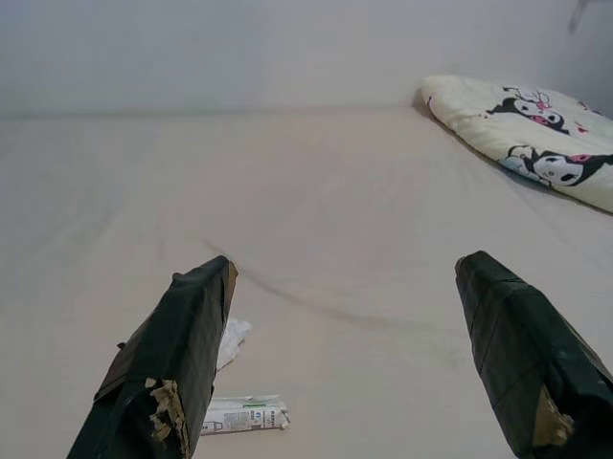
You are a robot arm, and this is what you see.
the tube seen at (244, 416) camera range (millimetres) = 372
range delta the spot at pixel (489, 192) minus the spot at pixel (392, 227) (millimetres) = 108
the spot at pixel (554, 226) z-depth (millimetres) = 667
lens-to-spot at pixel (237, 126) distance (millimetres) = 876
